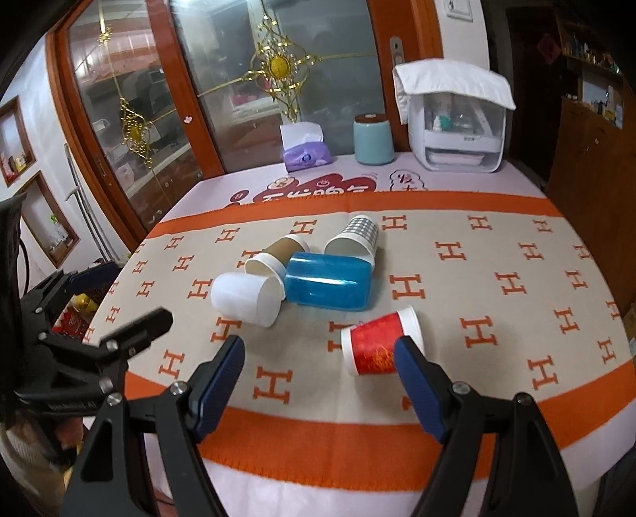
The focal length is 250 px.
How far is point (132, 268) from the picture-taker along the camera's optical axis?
0.505 meters

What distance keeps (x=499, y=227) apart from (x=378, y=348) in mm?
361

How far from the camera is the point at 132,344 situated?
10.3cm

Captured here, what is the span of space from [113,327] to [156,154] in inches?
33.22

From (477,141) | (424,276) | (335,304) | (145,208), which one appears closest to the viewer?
(335,304)

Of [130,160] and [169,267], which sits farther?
[130,160]

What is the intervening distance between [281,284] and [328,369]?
124 millimetres

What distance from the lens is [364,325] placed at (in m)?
0.238

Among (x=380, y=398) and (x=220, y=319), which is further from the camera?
(x=220, y=319)

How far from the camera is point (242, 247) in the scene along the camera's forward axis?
0.455 m

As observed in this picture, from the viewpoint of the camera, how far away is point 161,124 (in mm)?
678

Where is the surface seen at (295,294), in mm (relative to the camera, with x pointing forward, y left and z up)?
(308, 30, -26)

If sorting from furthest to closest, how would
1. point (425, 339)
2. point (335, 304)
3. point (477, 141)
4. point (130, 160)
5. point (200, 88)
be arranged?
point (130, 160), point (200, 88), point (477, 141), point (335, 304), point (425, 339)

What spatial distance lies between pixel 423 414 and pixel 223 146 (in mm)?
917

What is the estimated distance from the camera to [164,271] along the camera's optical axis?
45.9 centimetres

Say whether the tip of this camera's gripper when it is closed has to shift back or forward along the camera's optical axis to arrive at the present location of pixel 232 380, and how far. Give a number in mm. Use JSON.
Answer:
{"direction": "back", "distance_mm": 32}

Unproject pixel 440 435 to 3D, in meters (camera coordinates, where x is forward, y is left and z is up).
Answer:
(0.062, -0.042, -0.055)

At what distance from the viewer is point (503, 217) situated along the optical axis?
381mm

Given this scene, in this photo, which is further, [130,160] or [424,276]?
[130,160]

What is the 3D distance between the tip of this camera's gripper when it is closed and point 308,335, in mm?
178

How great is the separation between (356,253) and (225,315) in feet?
0.660

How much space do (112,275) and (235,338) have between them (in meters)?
0.167

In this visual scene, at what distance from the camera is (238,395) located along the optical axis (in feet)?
0.844

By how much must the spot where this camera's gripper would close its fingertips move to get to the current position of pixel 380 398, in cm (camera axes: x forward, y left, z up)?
(10.1, -6.4, -9.7)

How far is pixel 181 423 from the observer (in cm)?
5.8

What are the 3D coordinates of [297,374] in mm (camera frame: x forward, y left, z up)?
(268, 25, -118)

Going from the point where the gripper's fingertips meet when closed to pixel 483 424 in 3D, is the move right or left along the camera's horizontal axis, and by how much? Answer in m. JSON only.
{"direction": "right", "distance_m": 0.052}
